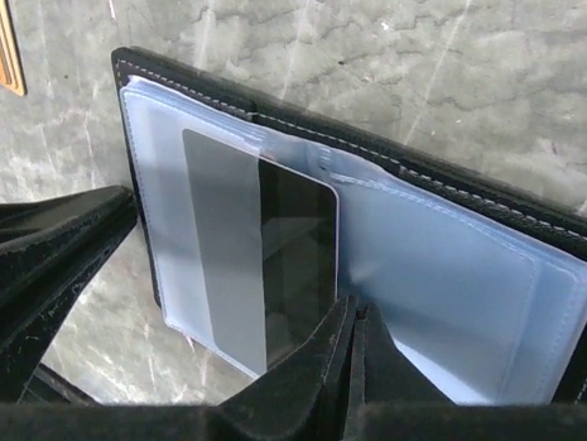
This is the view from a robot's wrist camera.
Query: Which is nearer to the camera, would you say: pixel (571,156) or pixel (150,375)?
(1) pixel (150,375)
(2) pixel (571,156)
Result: 2
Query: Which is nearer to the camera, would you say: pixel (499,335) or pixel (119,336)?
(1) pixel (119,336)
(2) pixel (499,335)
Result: 2
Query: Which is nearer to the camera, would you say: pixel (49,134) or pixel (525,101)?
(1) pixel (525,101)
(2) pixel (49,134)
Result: 1
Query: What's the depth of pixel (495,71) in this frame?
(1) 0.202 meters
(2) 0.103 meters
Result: 2
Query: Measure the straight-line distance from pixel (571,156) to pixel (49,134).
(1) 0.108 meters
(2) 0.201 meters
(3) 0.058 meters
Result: 2
